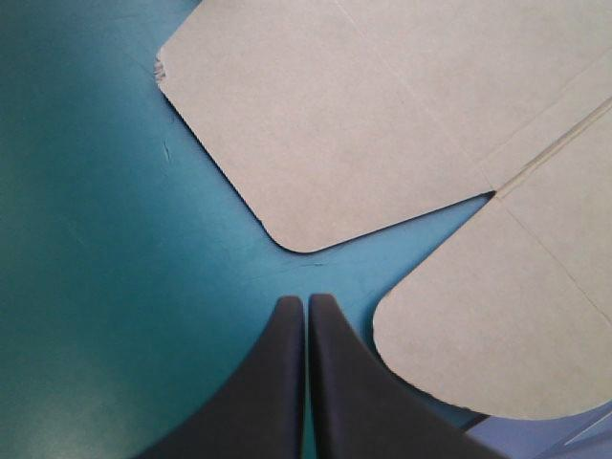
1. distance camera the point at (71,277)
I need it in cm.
That's 20.2 cm.
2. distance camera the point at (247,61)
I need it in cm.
That's 23.3 cm.
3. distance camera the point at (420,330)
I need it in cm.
That's 20.2 cm.
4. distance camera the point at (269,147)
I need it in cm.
That's 22.1 cm.
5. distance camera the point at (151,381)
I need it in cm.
That's 19.2 cm.
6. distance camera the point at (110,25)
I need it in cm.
That's 23.6 cm.
